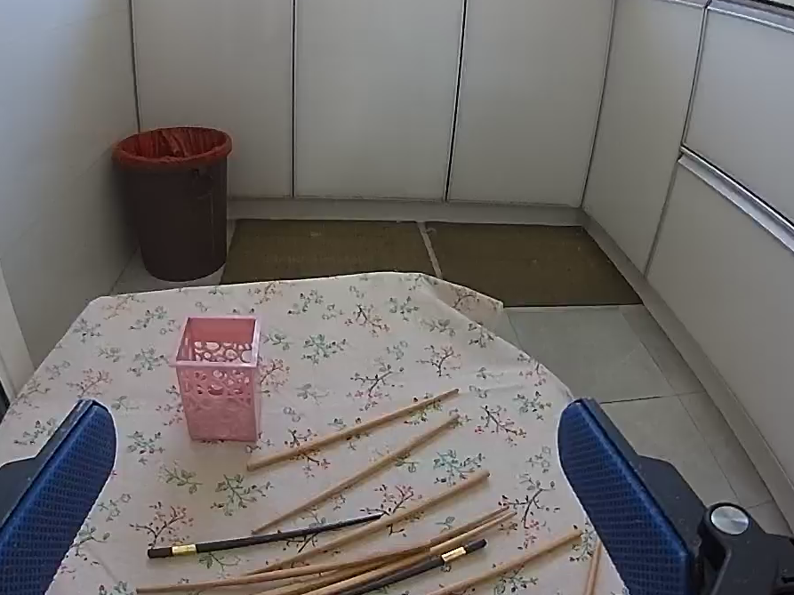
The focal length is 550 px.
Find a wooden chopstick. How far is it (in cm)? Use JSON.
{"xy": [347, 433], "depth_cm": 51.9}
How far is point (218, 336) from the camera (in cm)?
52.6
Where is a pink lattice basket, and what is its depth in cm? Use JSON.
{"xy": [213, 373], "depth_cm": 46.5}
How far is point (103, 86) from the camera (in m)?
1.070
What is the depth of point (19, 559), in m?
0.068
